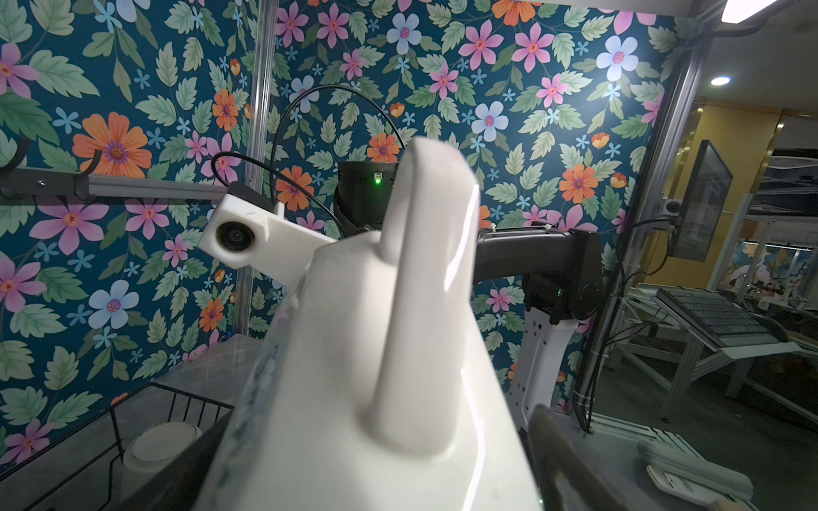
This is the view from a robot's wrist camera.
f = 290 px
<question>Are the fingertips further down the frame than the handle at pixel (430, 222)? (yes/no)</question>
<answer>Yes.</answer>
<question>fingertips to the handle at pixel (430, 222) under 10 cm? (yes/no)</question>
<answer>Yes.</answer>
